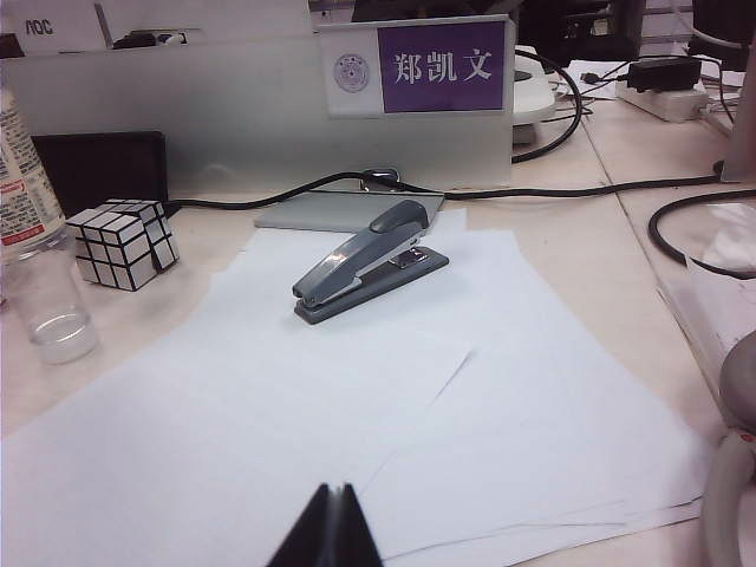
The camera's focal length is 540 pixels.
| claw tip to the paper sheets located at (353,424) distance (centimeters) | 21.5 |
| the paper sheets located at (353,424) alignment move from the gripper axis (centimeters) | left by 1.2 / down by 14.8 |
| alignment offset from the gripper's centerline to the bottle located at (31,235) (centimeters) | left by 21.1 / down by 6.6 |
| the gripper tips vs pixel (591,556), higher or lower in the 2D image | higher |
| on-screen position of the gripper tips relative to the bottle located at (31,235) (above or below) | below |
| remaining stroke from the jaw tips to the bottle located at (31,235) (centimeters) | 22.8 |
